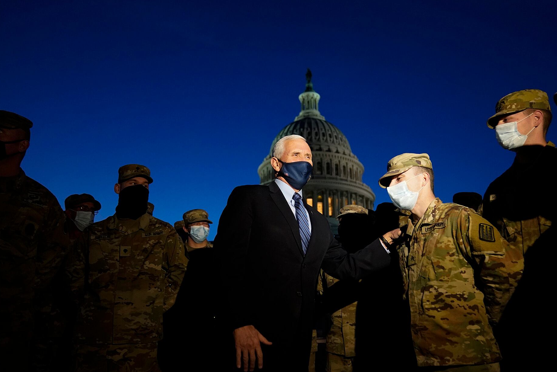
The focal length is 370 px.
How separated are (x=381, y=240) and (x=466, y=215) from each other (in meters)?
0.85

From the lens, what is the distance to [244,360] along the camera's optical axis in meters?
2.64

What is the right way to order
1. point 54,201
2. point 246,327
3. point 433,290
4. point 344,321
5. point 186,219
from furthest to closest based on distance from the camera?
point 186,219 → point 344,321 → point 54,201 → point 433,290 → point 246,327

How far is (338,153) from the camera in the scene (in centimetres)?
7570

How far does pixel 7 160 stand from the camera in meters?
3.55

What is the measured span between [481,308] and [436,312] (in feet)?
1.27

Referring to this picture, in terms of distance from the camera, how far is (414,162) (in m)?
3.66

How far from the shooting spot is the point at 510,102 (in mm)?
3946

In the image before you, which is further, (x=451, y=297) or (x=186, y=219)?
(x=186, y=219)

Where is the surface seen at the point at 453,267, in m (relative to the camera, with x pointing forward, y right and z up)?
(3.21, 1.53, -0.71)

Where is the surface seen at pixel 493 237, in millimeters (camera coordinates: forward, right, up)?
(3091, 1811, -435)

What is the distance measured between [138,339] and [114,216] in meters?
1.44

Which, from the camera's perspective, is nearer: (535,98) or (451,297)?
(451,297)

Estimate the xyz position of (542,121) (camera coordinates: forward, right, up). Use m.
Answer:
(3.89, 2.81, 0.68)

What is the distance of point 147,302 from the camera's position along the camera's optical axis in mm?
4070

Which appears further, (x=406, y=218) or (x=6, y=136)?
(x=406, y=218)

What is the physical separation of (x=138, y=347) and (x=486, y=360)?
3.29 meters

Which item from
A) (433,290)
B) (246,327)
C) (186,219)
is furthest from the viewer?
(186,219)

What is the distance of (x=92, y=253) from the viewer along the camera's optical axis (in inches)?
161

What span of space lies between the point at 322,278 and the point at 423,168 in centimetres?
297

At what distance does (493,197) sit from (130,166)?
14.5 feet

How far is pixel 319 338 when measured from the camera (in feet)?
31.7

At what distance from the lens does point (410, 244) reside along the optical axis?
11.7ft
